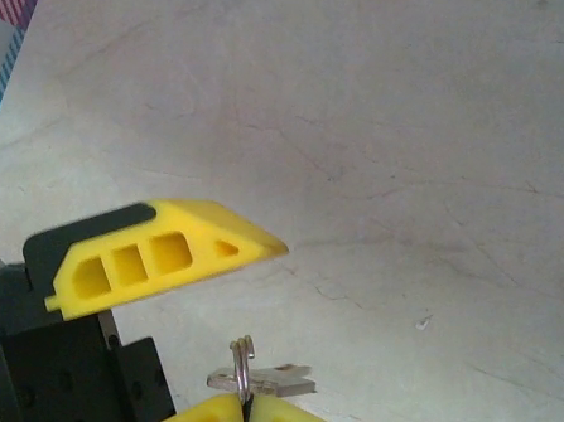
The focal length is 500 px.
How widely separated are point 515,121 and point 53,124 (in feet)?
1.355

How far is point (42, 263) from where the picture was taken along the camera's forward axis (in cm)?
13.1

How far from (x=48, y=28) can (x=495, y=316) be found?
19.78 inches

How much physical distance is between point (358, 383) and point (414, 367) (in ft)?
0.116

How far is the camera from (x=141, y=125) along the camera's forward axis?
0.423 m

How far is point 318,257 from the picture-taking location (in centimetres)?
32.5

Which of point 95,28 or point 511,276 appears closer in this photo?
point 511,276

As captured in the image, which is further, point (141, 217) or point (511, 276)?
point (511, 276)

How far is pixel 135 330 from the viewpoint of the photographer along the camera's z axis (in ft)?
1.285

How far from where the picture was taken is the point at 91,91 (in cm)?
46.4

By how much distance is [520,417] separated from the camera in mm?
257

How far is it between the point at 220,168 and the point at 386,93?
0.429 ft

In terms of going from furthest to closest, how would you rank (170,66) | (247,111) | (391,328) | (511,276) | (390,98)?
(170,66) > (247,111) > (390,98) > (391,328) > (511,276)

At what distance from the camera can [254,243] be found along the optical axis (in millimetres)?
128

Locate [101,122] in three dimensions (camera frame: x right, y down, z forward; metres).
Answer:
(-0.167, -0.082, 0.450)

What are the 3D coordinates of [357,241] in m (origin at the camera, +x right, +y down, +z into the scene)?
(0.047, 0.019, 0.314)

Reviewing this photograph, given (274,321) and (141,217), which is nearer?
(141,217)

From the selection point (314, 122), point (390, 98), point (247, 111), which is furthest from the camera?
point (247, 111)

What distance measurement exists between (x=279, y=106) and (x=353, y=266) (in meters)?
0.127

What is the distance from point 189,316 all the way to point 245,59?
0.199 meters

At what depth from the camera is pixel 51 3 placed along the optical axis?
52.0 cm

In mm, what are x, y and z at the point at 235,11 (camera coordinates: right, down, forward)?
(-37, -155, 391)

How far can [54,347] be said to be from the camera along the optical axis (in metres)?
0.147
